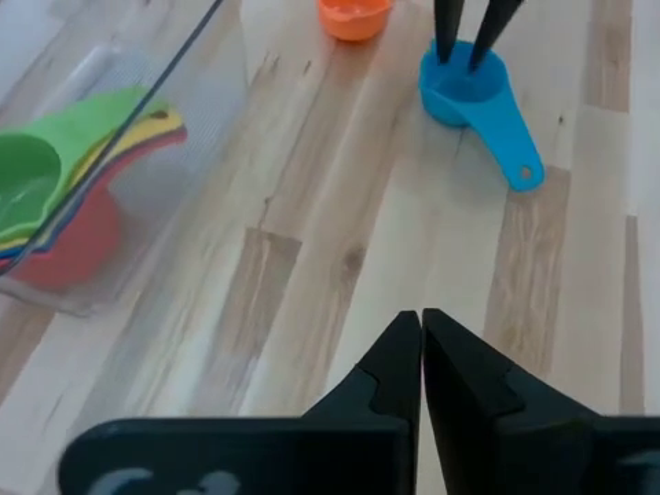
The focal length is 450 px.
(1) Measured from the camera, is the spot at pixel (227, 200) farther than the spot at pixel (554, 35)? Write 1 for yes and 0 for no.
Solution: 0
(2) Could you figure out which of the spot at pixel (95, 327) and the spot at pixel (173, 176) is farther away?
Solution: spot at pixel (173, 176)
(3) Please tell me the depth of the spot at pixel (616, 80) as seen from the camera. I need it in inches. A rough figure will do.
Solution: 14
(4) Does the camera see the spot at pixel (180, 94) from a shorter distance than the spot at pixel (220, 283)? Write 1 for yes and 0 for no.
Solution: 0
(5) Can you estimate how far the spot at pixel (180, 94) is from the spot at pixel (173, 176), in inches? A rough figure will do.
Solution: 3
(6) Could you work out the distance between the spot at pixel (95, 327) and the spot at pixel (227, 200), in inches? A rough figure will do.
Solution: 5
